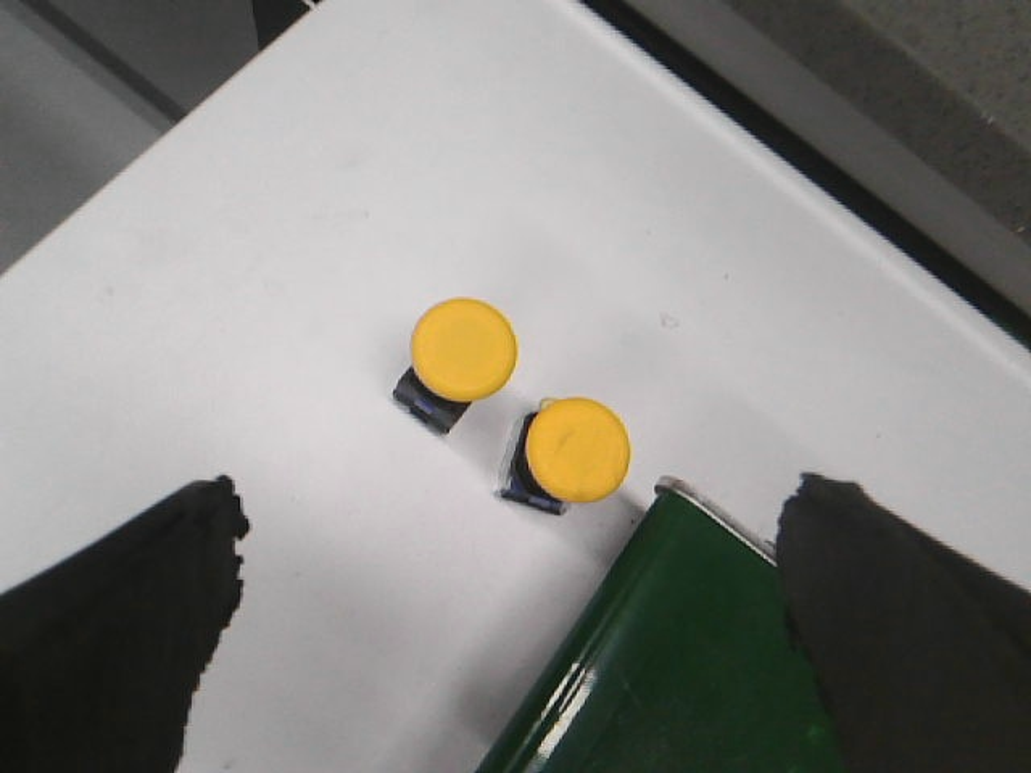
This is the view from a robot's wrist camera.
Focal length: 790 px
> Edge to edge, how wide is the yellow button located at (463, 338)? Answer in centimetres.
The yellow button located at (463, 338): about 4 cm.
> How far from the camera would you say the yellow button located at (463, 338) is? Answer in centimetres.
Close to 28 cm.
